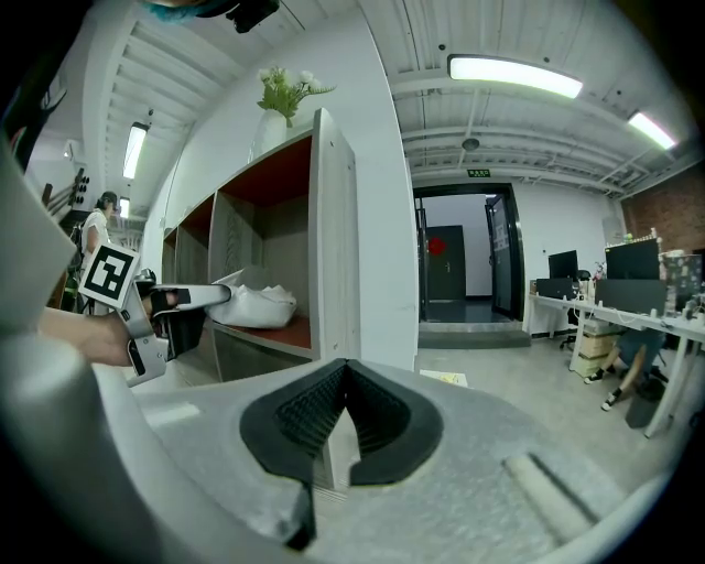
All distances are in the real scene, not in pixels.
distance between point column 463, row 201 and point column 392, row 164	3760 mm
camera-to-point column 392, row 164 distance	259 mm
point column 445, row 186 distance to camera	2476 mm
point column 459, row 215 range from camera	2968 mm
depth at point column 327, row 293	180 mm
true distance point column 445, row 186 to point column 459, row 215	822 mm
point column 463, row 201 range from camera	2912 mm
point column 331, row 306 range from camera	187 mm
